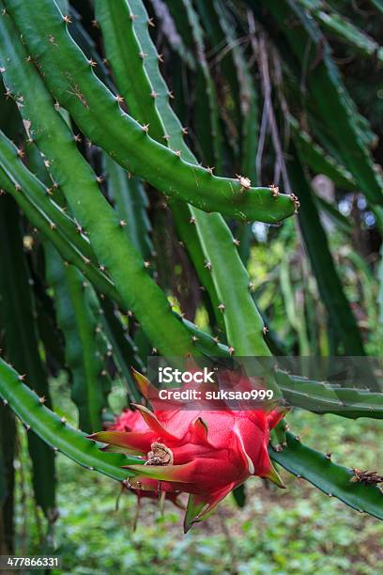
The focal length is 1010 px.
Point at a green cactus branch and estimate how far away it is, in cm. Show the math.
Pixel: (78, 338)
Opposite edges: (50, 244), (97, 428)
Span in pixels = √((97 − 50)² + (428 − 244)²) = 190 px
True span ≈ 18.8 cm
Depth = focal length × true span ÷ span in pixels = 1010 × 18.8 ÷ 190 = 99.9 cm
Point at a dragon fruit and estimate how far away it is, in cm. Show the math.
Pixel: (193, 449)
Opposite edges: (90, 436), (268, 458)
Span in pixels = √((268 − 90)² + (458 − 436)²) = 179 px
True span ≈ 12.7 cm
Depth = focal length × true span ÷ span in pixels = 1010 × 12.7 ÷ 179 = 71.7 cm
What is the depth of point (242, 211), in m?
0.726
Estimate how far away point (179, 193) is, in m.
0.753
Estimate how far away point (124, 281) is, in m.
0.788
